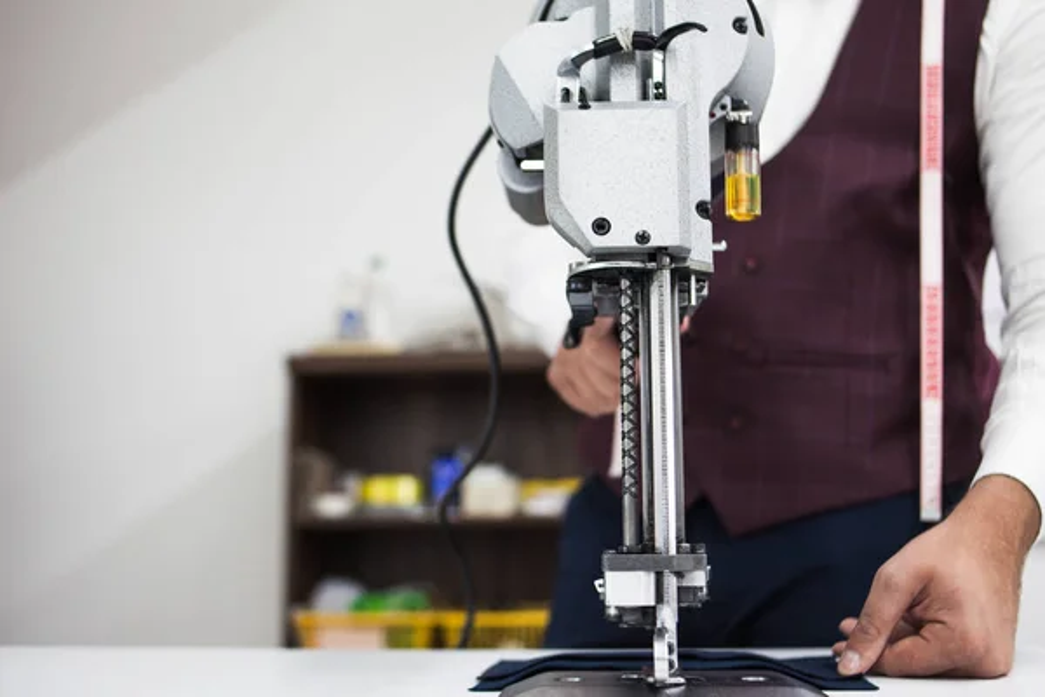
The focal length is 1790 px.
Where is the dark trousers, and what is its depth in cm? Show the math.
Location: (741, 572)
Endpoints: (556, 589), (964, 492)
Size in pixels = sqrt((964 - 556)**2 + (589 - 492)**2) = 419 px
Real size ~ 39.0 cm
Depth = focal length * real size / size in pixels = 1790 * 39.0 / 419 = 166.6 cm
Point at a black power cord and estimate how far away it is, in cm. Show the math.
Location: (492, 394)
Endpoints: (467, 645), (488, 129)
Size in pixels = sqrt((488 - 467)**2 + (645 - 129)**2) = 516 px
Real size ~ 47.8 cm
Depth = focal length * real size / size in pixels = 1790 * 47.8 / 516 = 165.8 cm
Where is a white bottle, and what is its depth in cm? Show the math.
Location: (378, 304)
Endpoints: (375, 257), (382, 345)
Size in pixels = sqrt((382 - 375)**2 + (345 - 257)**2) = 88 px
Real size ~ 17.5 cm
Depth = focal length * real size / size in pixels = 1790 * 17.5 / 88 = 356.0 cm
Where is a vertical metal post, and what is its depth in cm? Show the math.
Location: (666, 457)
Endpoints: (662, 255), (666, 680)
Size in pixels = sqrt((666 - 662)**2 + (680 - 255)**2) = 425 px
Real size ~ 31.9 cm
Depth = focal length * real size / size in pixels = 1790 * 31.9 / 425 = 134.4 cm
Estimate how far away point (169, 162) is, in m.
3.706
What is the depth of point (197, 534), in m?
3.628
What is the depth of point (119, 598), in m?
3.630
